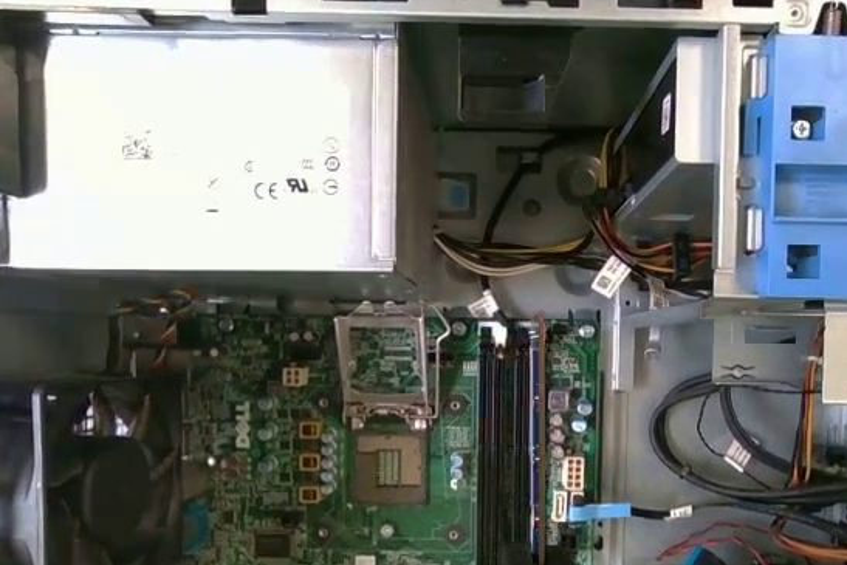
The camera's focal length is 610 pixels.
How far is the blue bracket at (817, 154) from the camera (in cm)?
19.2
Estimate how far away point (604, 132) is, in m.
0.34
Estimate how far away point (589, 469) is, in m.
0.35
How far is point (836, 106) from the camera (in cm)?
19.0
